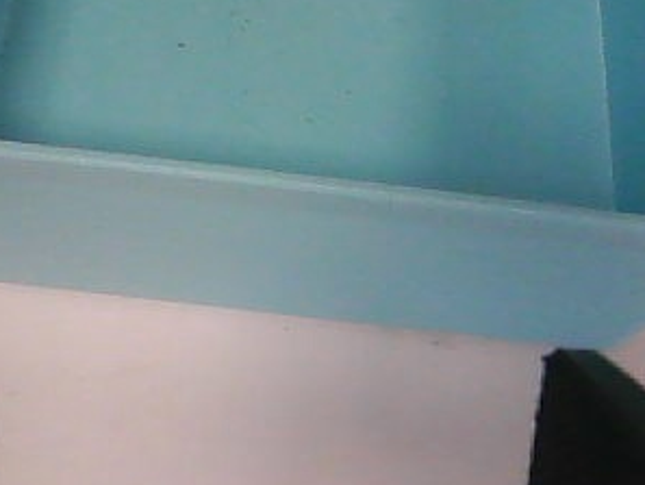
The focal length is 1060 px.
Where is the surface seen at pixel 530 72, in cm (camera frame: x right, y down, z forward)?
(7.4, -6.0, 37.8)

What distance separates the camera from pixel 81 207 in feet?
0.865

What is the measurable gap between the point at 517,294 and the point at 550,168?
0.082 metres

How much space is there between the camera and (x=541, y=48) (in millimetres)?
383

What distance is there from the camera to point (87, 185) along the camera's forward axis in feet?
0.824

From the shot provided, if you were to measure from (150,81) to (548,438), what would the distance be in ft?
0.888

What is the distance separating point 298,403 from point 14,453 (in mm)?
84

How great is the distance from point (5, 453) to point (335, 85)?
16.1cm

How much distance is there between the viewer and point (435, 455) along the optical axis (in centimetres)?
32.3

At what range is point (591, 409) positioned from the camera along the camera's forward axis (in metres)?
0.102

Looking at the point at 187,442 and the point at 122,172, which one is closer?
the point at 122,172

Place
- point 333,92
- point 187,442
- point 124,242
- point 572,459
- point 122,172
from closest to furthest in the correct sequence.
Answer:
point 572,459 < point 122,172 < point 124,242 < point 187,442 < point 333,92

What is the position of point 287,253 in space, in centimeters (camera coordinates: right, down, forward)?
(-0.9, 0.3, 28.2)

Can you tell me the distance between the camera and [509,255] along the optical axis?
267 millimetres

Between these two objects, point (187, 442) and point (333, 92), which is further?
point (333, 92)

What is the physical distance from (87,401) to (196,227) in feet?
0.263

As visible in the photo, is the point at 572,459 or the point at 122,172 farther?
the point at 122,172

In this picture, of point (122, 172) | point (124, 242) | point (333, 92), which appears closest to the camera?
point (122, 172)

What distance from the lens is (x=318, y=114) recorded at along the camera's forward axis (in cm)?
36.2

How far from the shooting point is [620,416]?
100mm

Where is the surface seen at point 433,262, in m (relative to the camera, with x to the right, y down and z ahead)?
(0.028, 0.005, 0.277)

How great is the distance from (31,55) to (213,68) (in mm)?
63

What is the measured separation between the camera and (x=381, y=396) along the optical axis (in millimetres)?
328
